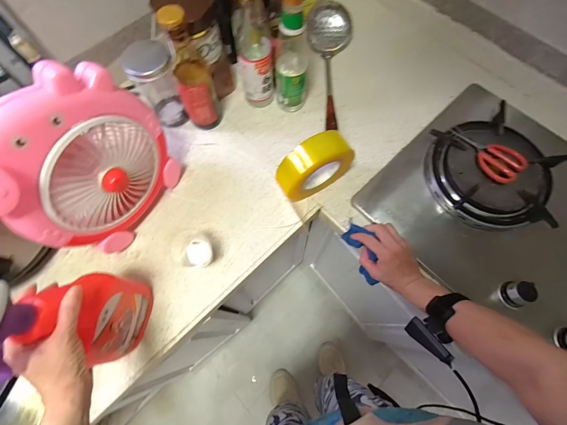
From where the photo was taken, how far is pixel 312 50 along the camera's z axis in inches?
29.77

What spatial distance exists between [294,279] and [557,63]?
3.679 feet

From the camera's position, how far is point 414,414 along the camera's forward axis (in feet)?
1.119

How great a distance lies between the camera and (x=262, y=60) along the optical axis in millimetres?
578

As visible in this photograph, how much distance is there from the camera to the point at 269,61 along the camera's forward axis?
1.918 feet

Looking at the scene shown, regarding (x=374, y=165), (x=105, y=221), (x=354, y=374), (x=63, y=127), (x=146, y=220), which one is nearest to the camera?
(x=63, y=127)

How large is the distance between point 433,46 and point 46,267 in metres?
0.971

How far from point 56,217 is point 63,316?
0.149 m

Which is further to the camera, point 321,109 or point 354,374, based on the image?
point 354,374

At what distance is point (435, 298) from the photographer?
1.475 feet

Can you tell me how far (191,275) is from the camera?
1.769 feet

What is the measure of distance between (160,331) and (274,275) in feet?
2.043

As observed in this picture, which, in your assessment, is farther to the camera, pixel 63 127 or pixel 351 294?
pixel 351 294

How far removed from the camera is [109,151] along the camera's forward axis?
436 millimetres

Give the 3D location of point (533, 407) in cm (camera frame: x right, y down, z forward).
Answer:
(26.5, 20.6, 31.5)

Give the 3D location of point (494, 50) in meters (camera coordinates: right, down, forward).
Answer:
(0.499, -0.383, 0.703)

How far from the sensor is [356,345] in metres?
1.350

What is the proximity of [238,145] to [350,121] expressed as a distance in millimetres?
253

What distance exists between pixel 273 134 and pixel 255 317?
92.9 cm

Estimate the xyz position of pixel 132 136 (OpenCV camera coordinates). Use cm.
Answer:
(-23.4, -11.8, 46.0)

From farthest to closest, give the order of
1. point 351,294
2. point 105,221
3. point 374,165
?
point 351,294
point 374,165
point 105,221

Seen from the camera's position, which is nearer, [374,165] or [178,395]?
[374,165]

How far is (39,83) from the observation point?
0.345 meters
